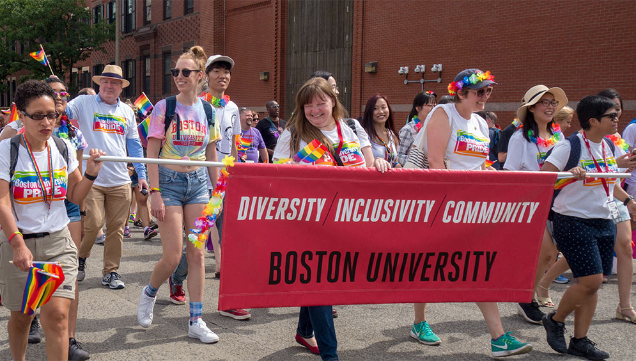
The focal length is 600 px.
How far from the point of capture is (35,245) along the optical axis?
3531 millimetres

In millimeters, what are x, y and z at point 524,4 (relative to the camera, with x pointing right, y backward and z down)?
(5206, -15211, -4441)

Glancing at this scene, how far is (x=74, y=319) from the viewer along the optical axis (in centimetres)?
434

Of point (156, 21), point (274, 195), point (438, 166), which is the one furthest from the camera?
point (156, 21)

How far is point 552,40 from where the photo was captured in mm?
14680

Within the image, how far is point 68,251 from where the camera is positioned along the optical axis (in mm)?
3672

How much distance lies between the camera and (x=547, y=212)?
4.31 meters

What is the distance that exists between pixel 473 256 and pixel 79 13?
3480 cm

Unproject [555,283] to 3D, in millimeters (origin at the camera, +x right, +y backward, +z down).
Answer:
(2853, -7258, 1234)

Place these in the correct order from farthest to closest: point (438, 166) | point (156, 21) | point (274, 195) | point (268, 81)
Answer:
1. point (156, 21)
2. point (268, 81)
3. point (438, 166)
4. point (274, 195)

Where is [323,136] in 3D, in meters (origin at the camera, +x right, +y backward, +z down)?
(0.04, -4.13, -0.30)

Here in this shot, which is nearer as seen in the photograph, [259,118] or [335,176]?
[335,176]

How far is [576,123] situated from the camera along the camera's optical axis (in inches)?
560

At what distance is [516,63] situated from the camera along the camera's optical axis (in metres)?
15.5

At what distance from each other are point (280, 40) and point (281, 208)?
20.7 m

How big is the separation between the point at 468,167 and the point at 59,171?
2924 millimetres

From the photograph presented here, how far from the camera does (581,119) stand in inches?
188

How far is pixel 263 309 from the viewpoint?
591cm

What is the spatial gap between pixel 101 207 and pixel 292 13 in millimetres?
18102

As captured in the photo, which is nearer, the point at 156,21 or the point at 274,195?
the point at 274,195

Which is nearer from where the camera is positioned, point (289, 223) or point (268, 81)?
point (289, 223)

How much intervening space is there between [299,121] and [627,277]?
348 cm

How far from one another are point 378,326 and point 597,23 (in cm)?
1134
